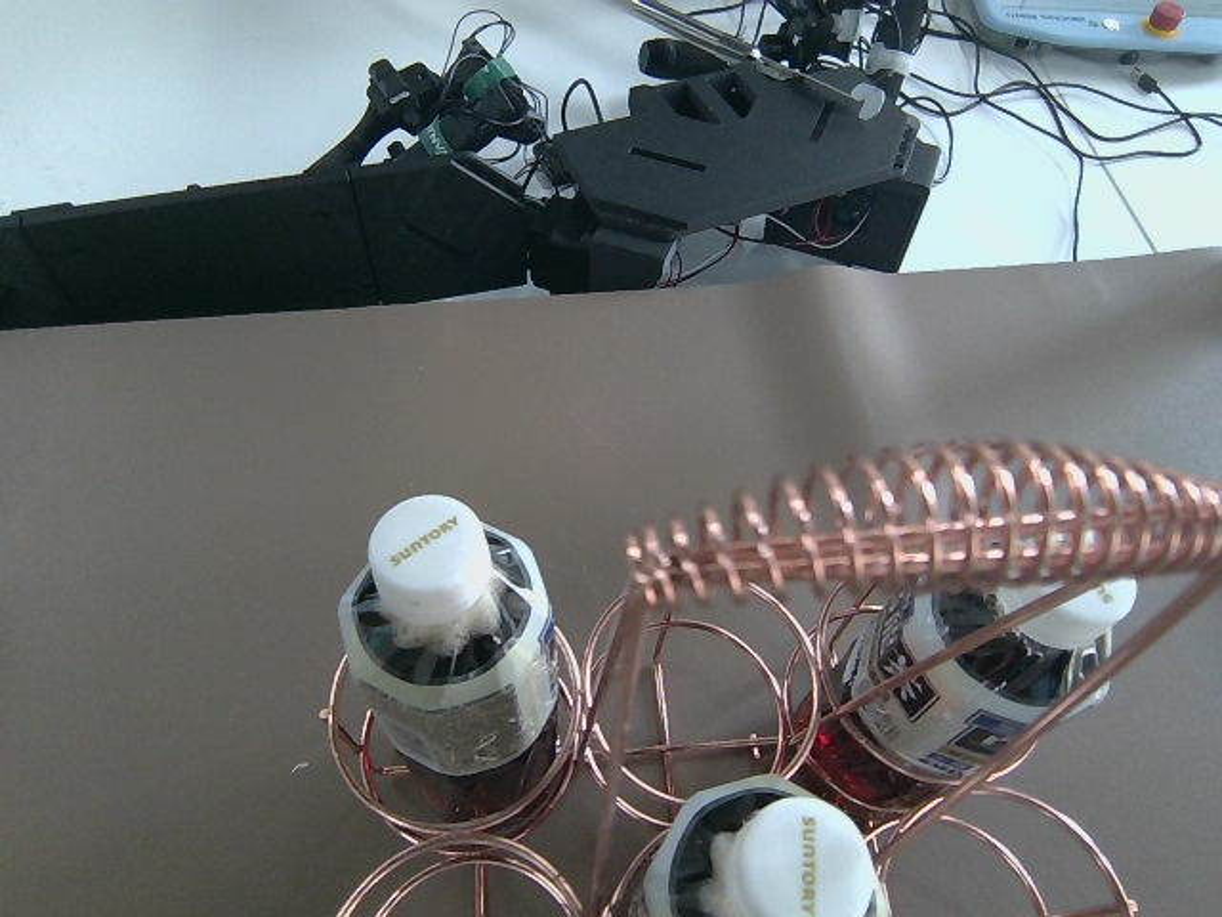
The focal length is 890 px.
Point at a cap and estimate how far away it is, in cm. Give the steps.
Position in the image: (430, 562)
Edge pixels: (413, 497), (446, 623)
Apparent size = √((446 - 413)² + (623 - 497)²) = 130 px
Real size ≈ 3.5 cm
Depth = focal length · real size / apparent size = 890 · 3.5 / 130 = 24.0 cm
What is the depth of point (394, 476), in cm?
46.4
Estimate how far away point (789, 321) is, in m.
0.517
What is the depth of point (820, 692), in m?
0.302
